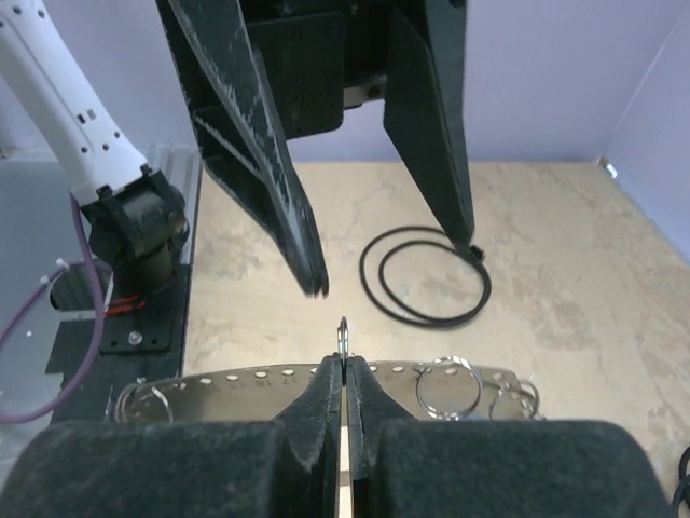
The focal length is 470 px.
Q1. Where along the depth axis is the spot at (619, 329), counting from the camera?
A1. about 581 millimeters

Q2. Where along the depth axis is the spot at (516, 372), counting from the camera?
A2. about 520 millimeters

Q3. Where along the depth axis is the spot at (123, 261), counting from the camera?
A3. about 474 millimeters

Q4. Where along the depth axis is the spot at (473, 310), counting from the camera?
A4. about 573 millimeters

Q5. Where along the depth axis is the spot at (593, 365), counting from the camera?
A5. about 538 millimeters

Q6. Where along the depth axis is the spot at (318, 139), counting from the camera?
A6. about 773 millimeters

